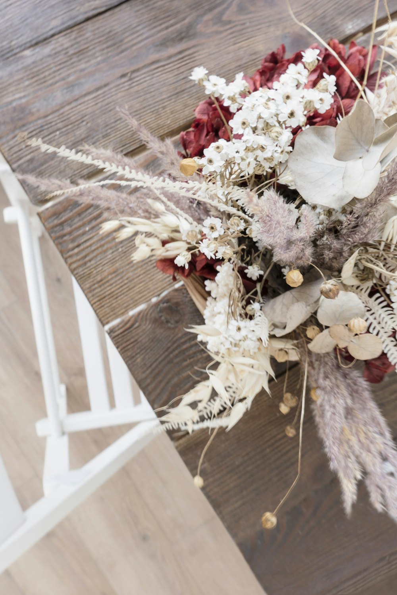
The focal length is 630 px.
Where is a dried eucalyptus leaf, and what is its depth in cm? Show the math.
Pixel: (318, 167)
Opposite edges: (307, 128), (330, 207)
Apparent span = √((330 − 307)² + (207 − 128)²) = 82 px
Physical span ≈ 8.9 cm
Distance = focal length × physical span / apparent span = 630 × 8.9 / 82 = 68.4 cm
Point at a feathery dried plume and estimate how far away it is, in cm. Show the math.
Pixel: (93, 196)
Opposite edges: (18, 176), (152, 212)
Apparent span = √((152 − 18)² + (212 − 176)²) = 139 px
Physical span ≈ 16.6 cm
Distance = focal length × physical span / apparent span = 630 × 16.6 / 139 = 75.2 cm
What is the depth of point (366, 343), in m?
0.690
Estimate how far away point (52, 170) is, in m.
1.067
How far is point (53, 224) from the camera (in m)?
1.059
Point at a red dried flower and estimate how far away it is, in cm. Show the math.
Pixel: (272, 73)
Opposite edges: (180, 135), (374, 57)
Apparent span = √((374 − 180)² + (135 − 57)²) = 209 px
Physical span ≈ 27.8 cm
Distance = focal length × physical span / apparent span = 630 × 27.8 / 209 = 83.8 cm
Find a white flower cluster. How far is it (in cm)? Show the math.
Pixel: (263, 118)
Opposite edges: (202, 168), (326, 74)
Apparent span = √((326 − 202)² + (168 − 74)²) = 156 px
Physical span ≈ 16.7 cm
Distance = focal length × physical span / apparent span = 630 × 16.7 / 156 = 67.4 cm
